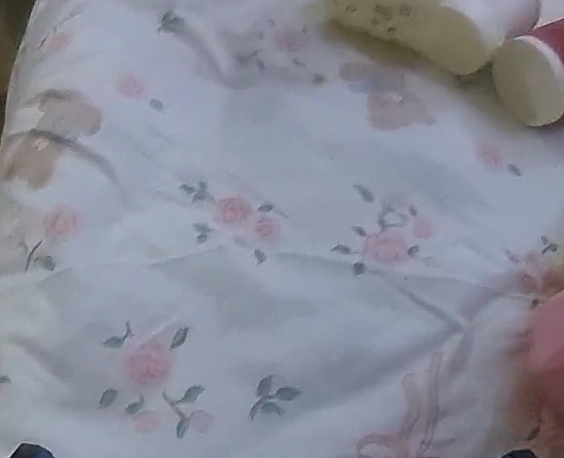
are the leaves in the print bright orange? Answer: No, the printed leaves are a dull grey-green.
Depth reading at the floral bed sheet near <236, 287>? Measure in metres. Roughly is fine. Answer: 0.23
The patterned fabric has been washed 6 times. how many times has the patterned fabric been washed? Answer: It has been washed 6 times.
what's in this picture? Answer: A white fabric printed with pink roses, green leaves and brown bears, with a couple of pale round-ended objects at the top right and something pink at the right edge.
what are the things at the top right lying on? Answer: a patterned cloth, likely bedding
